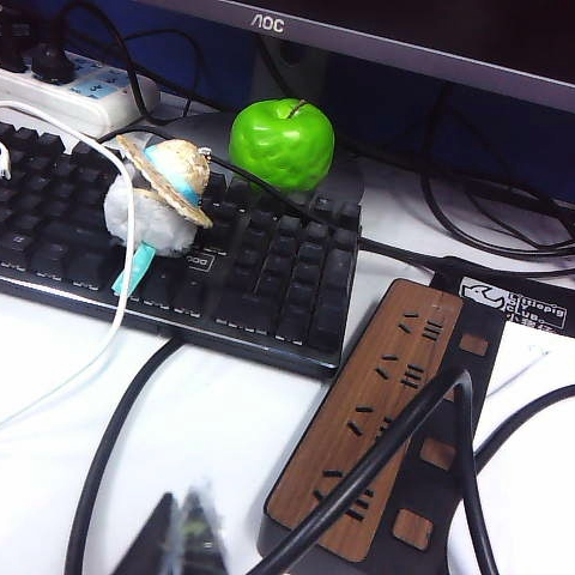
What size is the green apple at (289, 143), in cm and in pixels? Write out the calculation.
True size ≈ 7.8 cm
Edges: (239, 115), (330, 166)
Size in pixels = sqrt((330 - 239)^2 + (166 - 115)^2) = 104 px
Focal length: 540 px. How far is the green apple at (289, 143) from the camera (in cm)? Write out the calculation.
Distance = focal length * true size / size in pixels = 540 * 7.8 / 104 = 40.5 cm
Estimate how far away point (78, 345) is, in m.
0.318
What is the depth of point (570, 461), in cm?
29.4
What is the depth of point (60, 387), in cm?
29.5
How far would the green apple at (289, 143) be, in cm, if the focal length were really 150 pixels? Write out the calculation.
Distance = focal length * true size / size in pixels = 150 * 7.8 / 104 = 11.2 cm
